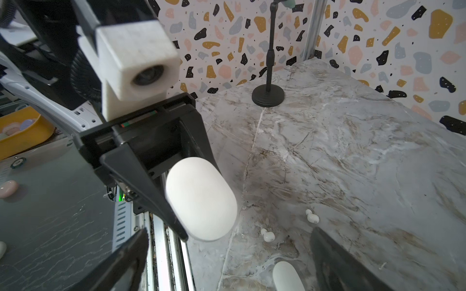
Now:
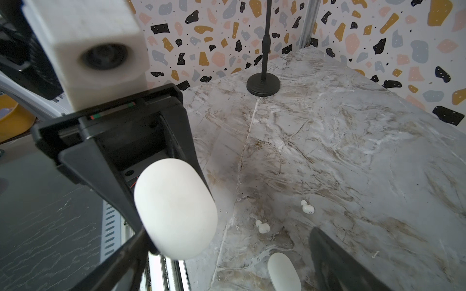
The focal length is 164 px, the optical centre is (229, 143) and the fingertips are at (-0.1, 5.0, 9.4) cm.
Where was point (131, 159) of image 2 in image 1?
[152, 162]
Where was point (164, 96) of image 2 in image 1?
[180, 103]
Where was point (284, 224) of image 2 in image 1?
[289, 233]
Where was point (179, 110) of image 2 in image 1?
[195, 115]
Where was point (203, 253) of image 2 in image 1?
[209, 260]
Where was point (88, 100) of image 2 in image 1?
[121, 110]
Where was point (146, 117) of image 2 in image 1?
[168, 123]
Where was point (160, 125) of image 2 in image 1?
[178, 130]
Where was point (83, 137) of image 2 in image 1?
[117, 143]
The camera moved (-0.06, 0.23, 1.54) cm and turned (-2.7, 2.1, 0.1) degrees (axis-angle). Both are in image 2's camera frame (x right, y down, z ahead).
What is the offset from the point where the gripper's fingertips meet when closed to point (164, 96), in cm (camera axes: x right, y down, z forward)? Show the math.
In image 1: (180, 103)
Lens distortion: small
Corrected for the turn = (180, 103) rotated by (2.7, -2.1, -0.1) degrees = (173, 94)
Shift in x = 173 - 164 = 9 px, too small to triangulate
Depth ≈ 14.5 cm
Right of the camera ≈ -5.7 cm
Down from the camera ≈ -3.9 cm
Offset = (right, down, depth) - fingertips = (-5.7, -3.9, 14.5) - (-0.1, 5.0, 9.4) = (-5.6, -8.9, 5.1) cm
Would the fingertips close on that exact spot? no
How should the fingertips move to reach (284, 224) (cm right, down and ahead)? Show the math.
In image 1: (289, 233)
Lens distortion: small
Corrected for the turn = (289, 233) rotated by (2.7, -2.1, -0.1) degrees = (281, 222)
Shift in x = 281 - 284 = -3 px, too small to triangulate
Depth ≈ 31.8 cm
Right of the camera ≈ 10.8 cm
Down from the camera ≈ 14.7 cm
Offset = (right, down, depth) - fingertips = (10.8, 14.7, 31.8) - (-0.1, 5.0, 9.4) = (10.9, 9.7, 22.4) cm
Would the fingertips close on that exact spot? no
